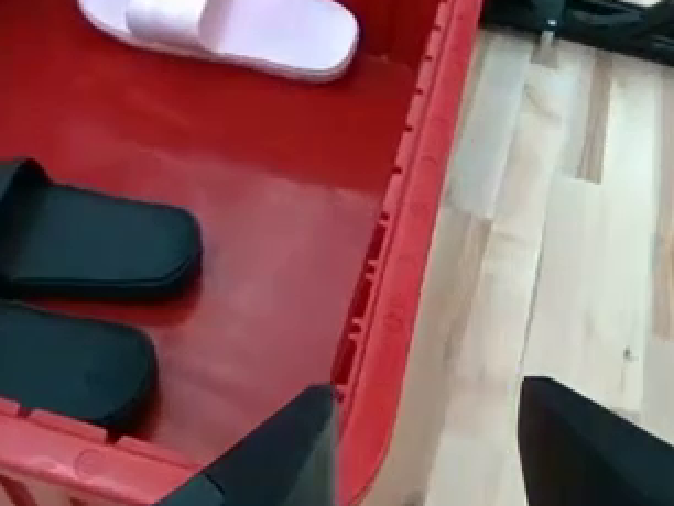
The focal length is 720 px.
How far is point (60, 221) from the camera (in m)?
0.494
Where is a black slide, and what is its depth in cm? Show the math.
Pixel: (64, 240)
Endpoints: (7, 293), (29, 160)
Apparent size = √((29 - 7)² + (293 - 160)²) = 135 px
True size ≈ 9.5 cm
Depth = focal length × true size / apparent size = 720 × 9.5 / 135 = 50.7 cm
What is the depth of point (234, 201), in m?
0.572
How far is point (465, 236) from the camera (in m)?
0.588
